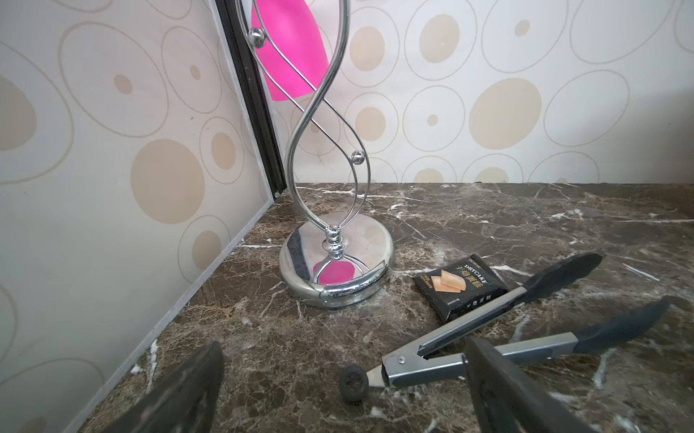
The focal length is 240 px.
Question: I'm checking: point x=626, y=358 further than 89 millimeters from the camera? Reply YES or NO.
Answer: YES

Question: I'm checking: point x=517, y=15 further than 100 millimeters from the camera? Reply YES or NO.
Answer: YES

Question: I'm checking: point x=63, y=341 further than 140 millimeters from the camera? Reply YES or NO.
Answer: YES

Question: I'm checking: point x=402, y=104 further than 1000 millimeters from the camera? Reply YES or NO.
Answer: NO

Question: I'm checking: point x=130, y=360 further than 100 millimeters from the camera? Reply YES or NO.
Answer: YES

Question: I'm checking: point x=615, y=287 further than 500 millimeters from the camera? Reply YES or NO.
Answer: NO

